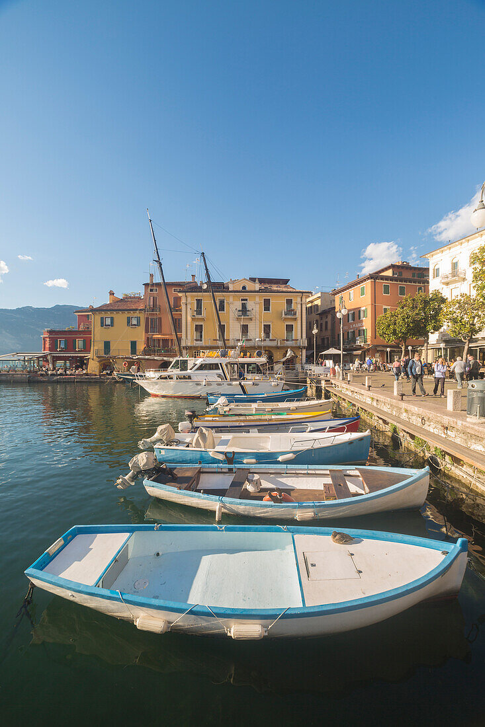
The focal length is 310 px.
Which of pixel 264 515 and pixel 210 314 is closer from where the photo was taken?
pixel 264 515

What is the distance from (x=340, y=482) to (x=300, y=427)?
14.8 feet

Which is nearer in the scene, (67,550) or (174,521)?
(67,550)

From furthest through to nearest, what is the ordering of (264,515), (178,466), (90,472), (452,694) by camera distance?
(90,472), (178,466), (264,515), (452,694)

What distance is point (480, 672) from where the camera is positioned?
11.9 feet

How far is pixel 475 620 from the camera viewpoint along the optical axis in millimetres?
4270

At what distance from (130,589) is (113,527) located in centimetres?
109

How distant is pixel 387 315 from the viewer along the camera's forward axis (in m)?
29.5

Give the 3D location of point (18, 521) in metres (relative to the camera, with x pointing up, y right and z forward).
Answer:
(-3.66, -5.19, 7.12)

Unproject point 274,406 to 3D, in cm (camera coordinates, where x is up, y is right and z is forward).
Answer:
(-239, 182, 1719)

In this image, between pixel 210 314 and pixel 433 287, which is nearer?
pixel 433 287

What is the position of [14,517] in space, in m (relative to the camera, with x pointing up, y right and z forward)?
(-3.66, -5.39, 7.27)

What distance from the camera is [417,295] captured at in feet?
93.6

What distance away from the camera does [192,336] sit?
40438 millimetres

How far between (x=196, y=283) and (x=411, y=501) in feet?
144

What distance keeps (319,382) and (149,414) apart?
17.0m

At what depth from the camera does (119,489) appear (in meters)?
8.79

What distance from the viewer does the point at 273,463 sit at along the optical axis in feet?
27.2

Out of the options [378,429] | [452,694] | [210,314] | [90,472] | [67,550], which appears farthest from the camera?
[210,314]

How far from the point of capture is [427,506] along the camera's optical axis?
7.47 metres

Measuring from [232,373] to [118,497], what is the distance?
722 inches

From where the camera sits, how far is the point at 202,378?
26.2 meters

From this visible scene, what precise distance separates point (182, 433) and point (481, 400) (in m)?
8.98
